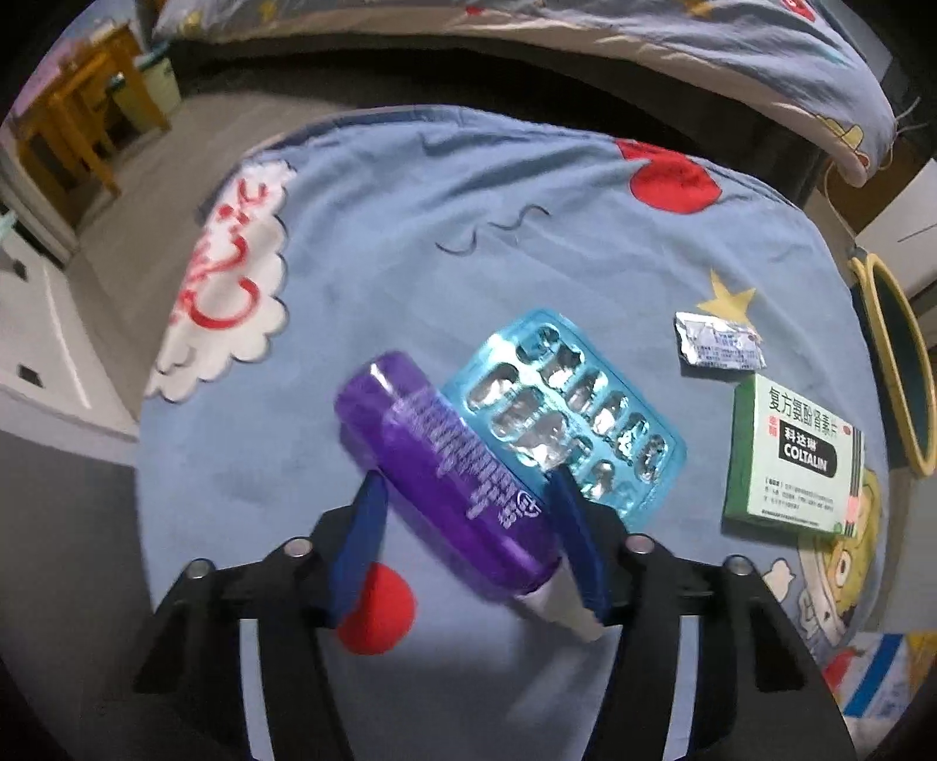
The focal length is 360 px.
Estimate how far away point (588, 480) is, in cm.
12.9
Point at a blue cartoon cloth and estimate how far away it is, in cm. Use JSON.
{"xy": [320, 265], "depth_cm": 15.0}
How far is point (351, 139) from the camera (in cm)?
16.9
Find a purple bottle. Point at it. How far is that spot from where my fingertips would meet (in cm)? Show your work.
Where the fingertips would meet: pixel (468, 481), depth ≈ 13.1 cm
Purple bottle: pixel (427, 453), depth ≈ 10.4 cm
Forward = object depth - fingertip depth = 10.4 - 13.1 = -2.7 cm
Right of the fingertips ≈ -1.2 cm
Down from the fingertips ≈ -1.5 cm
Total distance = √(forward² + right² + down²) = √((-2.7)² + (-1.2)² + (-1.5)²) = 3.3 cm
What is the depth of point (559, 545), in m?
0.105
